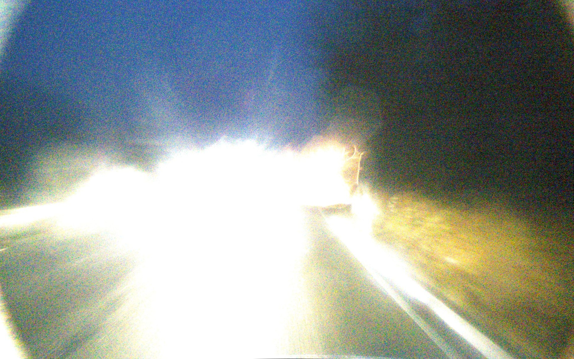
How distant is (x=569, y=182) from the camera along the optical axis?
32.7ft

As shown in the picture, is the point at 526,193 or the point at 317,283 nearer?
the point at 317,283

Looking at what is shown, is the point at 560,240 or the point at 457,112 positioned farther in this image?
the point at 457,112

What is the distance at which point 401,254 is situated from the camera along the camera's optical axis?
901 centimetres

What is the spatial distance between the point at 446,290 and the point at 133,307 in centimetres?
396

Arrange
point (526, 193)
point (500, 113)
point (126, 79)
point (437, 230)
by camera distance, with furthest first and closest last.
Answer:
1. point (126, 79)
2. point (500, 113)
3. point (437, 230)
4. point (526, 193)

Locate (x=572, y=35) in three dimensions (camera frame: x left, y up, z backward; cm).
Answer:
(-480, 230, -825)

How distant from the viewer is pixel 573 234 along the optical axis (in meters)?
6.79

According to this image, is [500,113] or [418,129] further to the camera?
[418,129]

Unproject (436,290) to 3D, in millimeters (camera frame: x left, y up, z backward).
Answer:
(-1951, -1462, -6529)

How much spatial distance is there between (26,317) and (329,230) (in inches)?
382

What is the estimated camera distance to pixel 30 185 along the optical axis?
15.6 meters

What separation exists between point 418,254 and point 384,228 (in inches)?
182

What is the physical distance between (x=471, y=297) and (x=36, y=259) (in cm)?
761

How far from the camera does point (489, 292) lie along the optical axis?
6.12 meters

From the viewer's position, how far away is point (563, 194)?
972 centimetres

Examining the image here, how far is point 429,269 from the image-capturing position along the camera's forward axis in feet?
25.9

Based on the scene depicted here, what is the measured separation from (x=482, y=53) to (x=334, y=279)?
569cm

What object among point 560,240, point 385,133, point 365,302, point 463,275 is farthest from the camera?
point 385,133

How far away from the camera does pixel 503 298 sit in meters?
5.80

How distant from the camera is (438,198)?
1372 cm

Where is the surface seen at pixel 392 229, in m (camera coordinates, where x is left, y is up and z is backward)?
(-2.77, -1.39, -13.23)

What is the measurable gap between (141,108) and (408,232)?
10.3 metres
